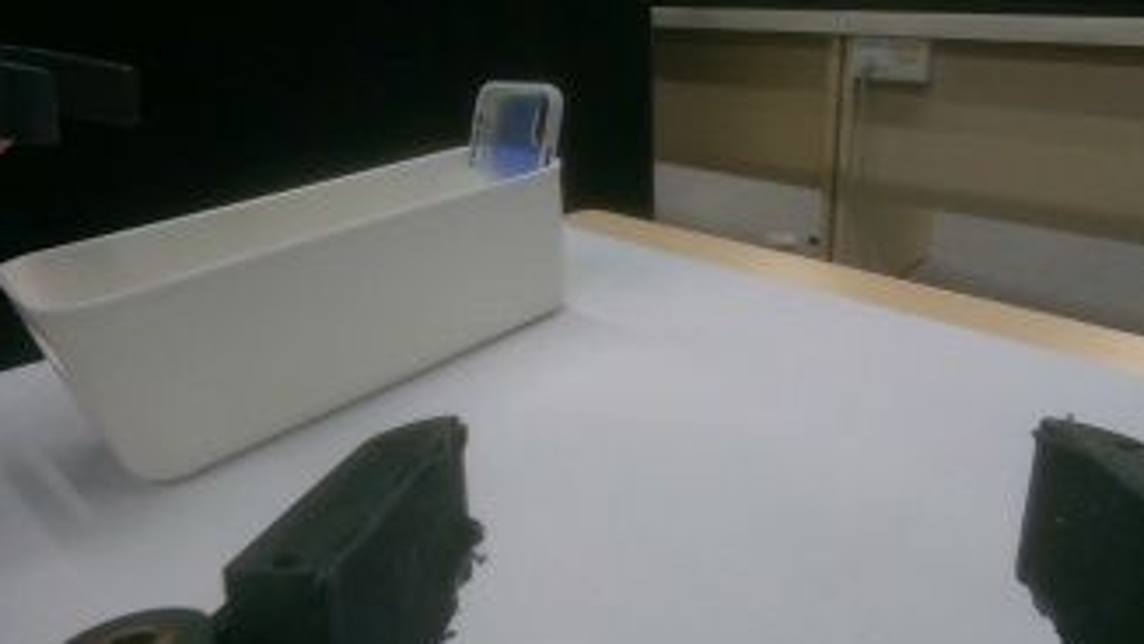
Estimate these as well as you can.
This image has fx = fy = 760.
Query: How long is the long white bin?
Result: 25.4 cm.
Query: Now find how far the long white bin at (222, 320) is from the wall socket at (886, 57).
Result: 163.2 cm.
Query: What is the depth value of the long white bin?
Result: 33.4 cm.
